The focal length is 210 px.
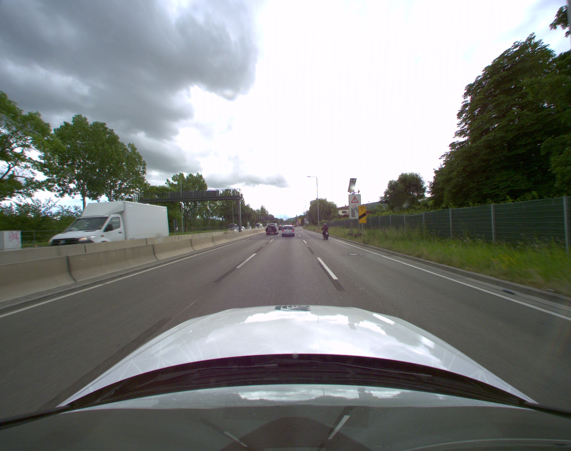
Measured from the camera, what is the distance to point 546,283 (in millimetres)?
4576

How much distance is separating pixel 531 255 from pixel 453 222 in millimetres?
6333

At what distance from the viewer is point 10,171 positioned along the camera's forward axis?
22.4 metres

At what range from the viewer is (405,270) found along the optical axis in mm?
7070

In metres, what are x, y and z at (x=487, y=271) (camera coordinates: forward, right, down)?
(5.90, 5.47, 1.29)

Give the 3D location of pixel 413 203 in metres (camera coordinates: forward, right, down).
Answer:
(29.50, 17.14, -2.84)

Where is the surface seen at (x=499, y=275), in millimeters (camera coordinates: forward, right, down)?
(5442, 5353, 1292)

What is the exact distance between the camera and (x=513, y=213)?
865 centimetres

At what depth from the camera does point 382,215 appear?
23.4 meters

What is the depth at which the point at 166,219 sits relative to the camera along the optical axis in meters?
16.5

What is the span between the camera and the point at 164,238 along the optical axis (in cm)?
1344

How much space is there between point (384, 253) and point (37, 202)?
138 feet

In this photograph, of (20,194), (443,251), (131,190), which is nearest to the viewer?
(443,251)

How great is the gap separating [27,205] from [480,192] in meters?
46.8

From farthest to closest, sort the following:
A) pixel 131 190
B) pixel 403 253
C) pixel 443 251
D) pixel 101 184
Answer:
pixel 131 190
pixel 101 184
pixel 403 253
pixel 443 251

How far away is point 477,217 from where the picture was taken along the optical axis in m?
10.4

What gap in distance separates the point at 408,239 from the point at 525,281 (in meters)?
7.75

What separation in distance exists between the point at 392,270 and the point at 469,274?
77.9 inches

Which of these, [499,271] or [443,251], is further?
[443,251]

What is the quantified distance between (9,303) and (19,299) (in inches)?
7.4

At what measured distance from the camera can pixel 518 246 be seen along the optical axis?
774 centimetres

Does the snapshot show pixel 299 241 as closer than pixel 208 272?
No

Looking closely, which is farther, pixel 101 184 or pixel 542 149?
pixel 101 184
